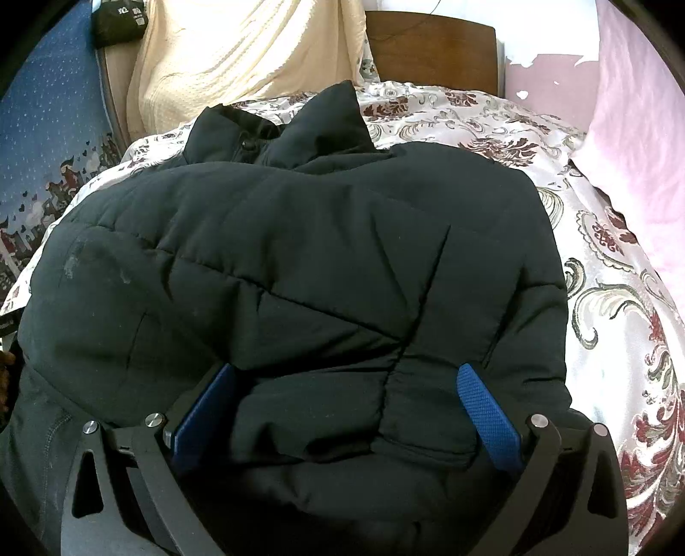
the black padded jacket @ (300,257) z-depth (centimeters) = 10.8
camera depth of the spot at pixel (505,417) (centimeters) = 6.5
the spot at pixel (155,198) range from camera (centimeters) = 11.7
